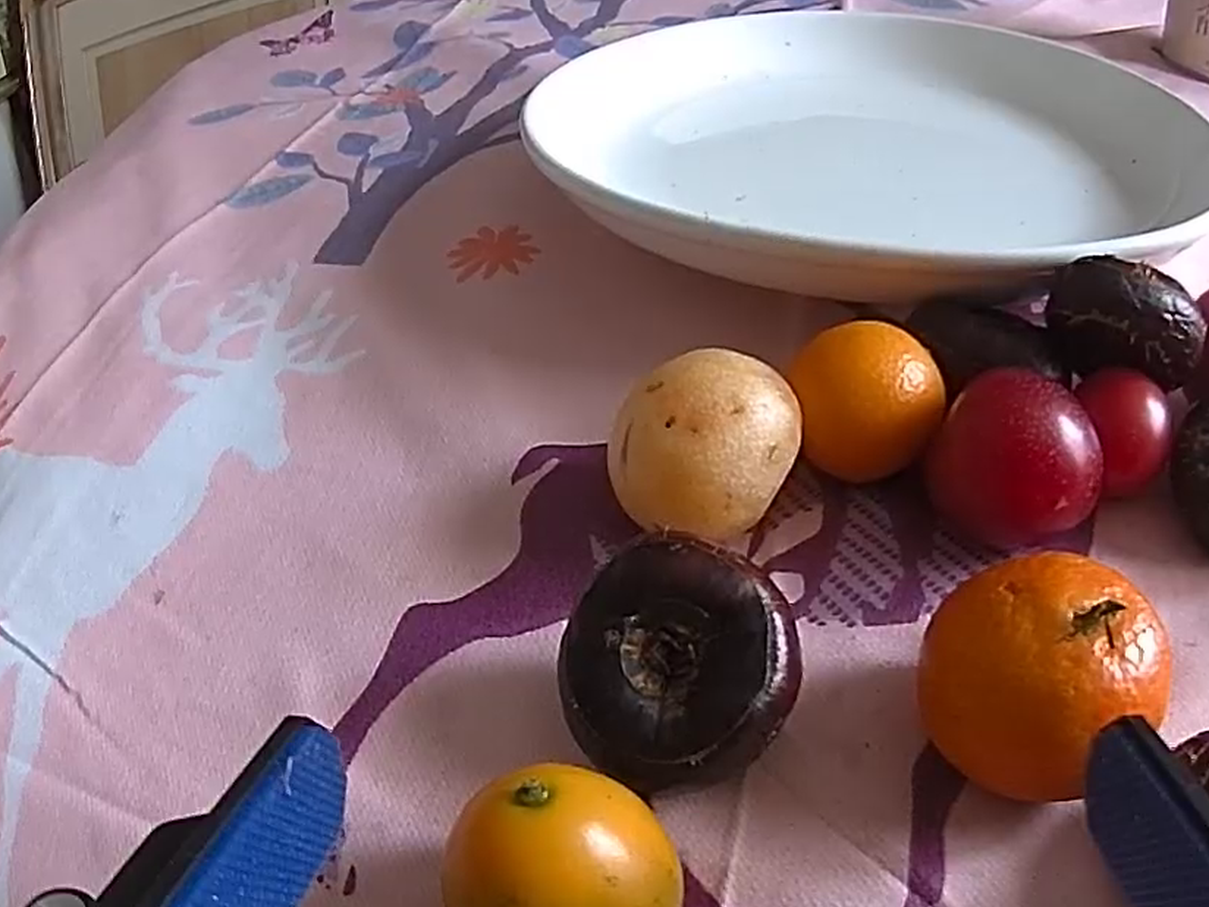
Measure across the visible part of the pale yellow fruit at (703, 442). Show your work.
Physical size ≈ 3.8 cm
Opposite edges: (615, 421), (793, 465)
Apparent size = √((793 - 615)² + (465 - 421)²) = 183 px
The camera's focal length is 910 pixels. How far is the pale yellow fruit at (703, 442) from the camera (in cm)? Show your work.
Depth = focal length × physical size / apparent size = 910 × 3.8 / 183 = 18.9 cm
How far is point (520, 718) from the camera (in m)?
0.169
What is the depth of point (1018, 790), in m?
0.139
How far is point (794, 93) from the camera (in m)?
0.372
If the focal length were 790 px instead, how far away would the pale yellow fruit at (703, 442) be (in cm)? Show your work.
Depth = focal length × physical size / apparent size = 790 × 3.8 / 183 = 16.4 cm
